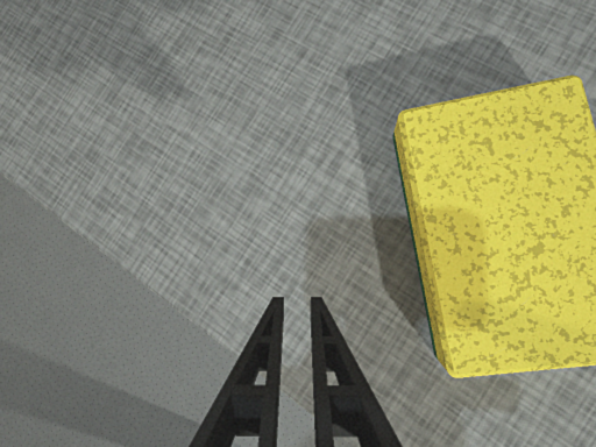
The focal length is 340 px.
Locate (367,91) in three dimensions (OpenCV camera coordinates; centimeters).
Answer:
(3.5, -6.7, 17.5)

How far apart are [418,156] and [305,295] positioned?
8.2 cm

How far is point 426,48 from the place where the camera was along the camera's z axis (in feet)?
0.564

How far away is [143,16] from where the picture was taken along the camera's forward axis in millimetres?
202

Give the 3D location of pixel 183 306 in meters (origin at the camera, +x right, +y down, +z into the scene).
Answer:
(-0.060, 0.043, 0.179)

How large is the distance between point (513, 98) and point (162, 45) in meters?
0.182

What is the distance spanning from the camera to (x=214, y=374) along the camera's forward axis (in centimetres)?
78.8

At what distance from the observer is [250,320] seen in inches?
6.78

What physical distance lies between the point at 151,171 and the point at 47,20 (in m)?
0.125

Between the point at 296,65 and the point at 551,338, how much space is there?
167 mm

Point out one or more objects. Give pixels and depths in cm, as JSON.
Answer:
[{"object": "sponge", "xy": [504, 226], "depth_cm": 13.3}]

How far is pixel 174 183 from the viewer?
18.7 centimetres

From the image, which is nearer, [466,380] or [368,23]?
[466,380]

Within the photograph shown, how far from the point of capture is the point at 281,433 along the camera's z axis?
749mm

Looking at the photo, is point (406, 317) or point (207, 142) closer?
point (406, 317)

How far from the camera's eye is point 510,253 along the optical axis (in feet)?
0.433

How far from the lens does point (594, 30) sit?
159 mm

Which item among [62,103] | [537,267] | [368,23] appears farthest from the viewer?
[62,103]
